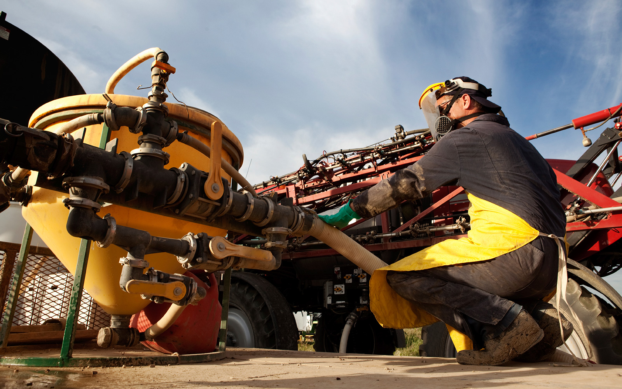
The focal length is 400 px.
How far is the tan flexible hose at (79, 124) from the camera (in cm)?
177.4
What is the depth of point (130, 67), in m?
2.027
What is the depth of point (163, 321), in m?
2.131
